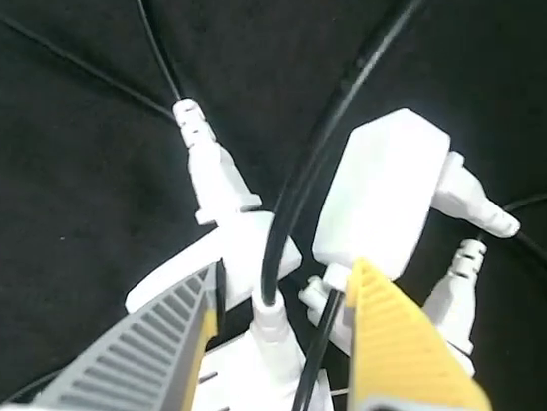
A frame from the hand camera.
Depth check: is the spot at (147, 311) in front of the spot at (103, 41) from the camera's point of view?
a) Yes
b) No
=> a
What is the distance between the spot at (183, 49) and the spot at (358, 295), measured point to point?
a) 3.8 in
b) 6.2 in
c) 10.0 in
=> a
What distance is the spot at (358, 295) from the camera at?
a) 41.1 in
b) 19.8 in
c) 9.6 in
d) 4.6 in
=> d
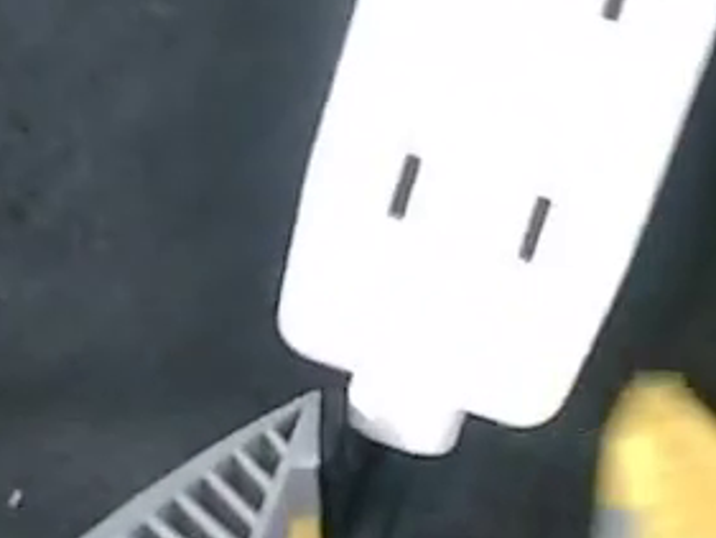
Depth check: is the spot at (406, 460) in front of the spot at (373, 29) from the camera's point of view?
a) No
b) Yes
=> a
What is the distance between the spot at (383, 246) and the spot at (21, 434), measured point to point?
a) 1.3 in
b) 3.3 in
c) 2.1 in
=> c
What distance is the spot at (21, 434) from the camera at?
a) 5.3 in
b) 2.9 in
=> a
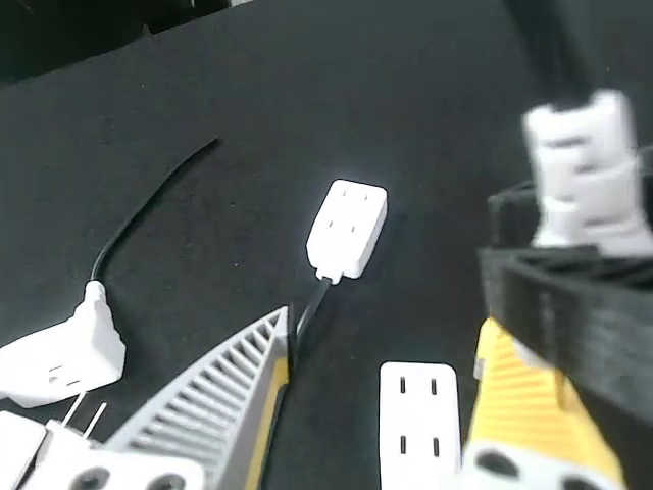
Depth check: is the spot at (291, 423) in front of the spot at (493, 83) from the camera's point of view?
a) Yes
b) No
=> a
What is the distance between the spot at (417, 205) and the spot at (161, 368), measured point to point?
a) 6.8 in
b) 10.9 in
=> a
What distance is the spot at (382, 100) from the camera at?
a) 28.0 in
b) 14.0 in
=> b
